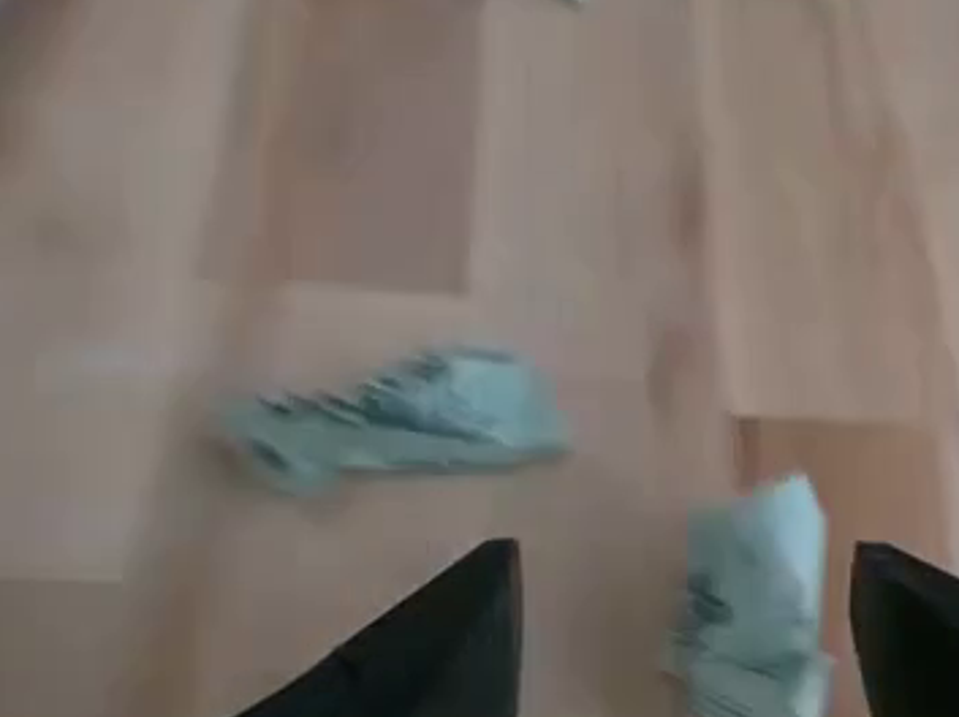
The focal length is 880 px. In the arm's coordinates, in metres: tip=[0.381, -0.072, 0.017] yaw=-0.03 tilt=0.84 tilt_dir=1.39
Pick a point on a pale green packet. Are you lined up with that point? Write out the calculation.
Pale green packet: pixel (748, 655)
Spot straight below the gripper: (656, 626)
Gap right in the image: about 0.012 m
Gap up in the image: about -0.005 m
Image right, in the arm's axes = (cos(yaw), sin(yaw)) = (cos(-0.03), sin(-0.03)) = (1.000, -0.030)
Image up, in the arm's axes = (-sin(yaw), cos(yaw)) = (0.030, 1.000)
Move = gap right * image right + gap up * image up = 0.012 * (1.000, -0.030) + (-0.005) * (0.030, 1.000) = (0.012, -0.005) m
New position = tip + move = (0.381, -0.072) + (0.012, -0.005) = (0.393, -0.077) m
Distance to move = sqrt(0.012^2 + (-0.005)^2) = 0.013 m
Lined up (within 0.02 m)? 0.013 < 0.02, so yes
